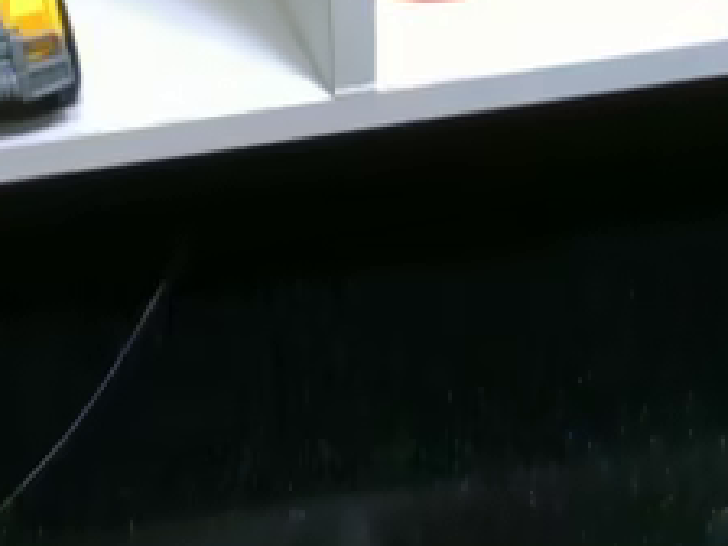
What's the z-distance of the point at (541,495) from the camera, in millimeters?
320 mm.
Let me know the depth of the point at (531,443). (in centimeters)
33.8 cm.
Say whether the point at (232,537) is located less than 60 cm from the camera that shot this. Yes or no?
Yes.
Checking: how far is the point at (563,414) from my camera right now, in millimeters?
348 mm.
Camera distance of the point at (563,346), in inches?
14.8 in.
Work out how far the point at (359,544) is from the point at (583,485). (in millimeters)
69 mm.
